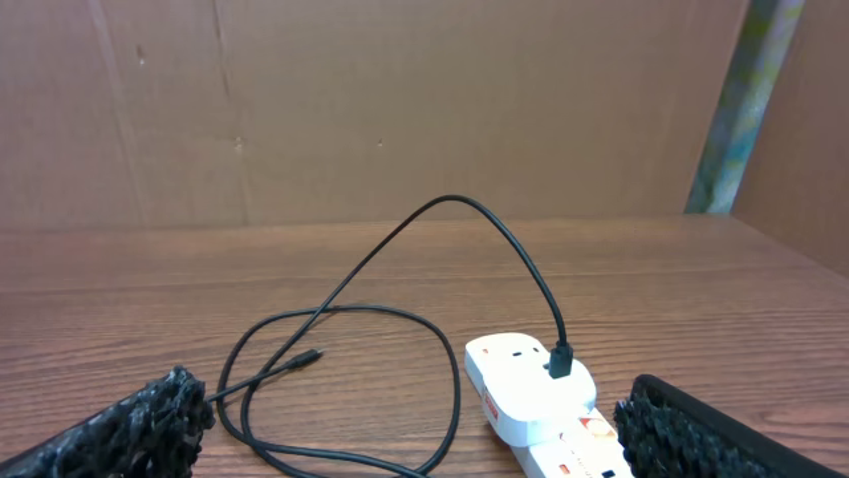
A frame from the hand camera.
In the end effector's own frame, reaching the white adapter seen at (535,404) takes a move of 0.069 meters to the right, 0.130 meters down and 0.125 meters forward.
